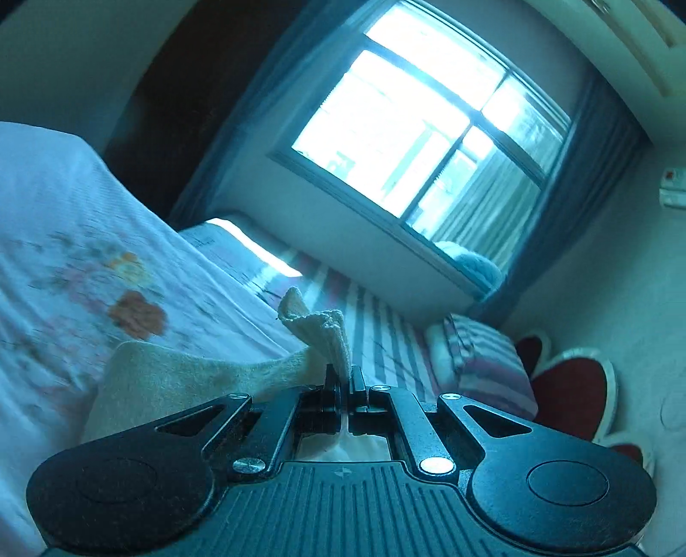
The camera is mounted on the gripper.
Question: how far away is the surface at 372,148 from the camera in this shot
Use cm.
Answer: ~186.3 cm

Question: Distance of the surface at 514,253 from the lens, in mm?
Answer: ~1863 mm

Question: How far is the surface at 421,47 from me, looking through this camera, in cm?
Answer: ~158.3 cm

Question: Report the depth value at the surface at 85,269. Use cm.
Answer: ~22.9 cm

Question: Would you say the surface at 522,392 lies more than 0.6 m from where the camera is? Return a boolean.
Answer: true

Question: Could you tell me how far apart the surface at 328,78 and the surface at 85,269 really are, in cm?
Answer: ~197.6 cm

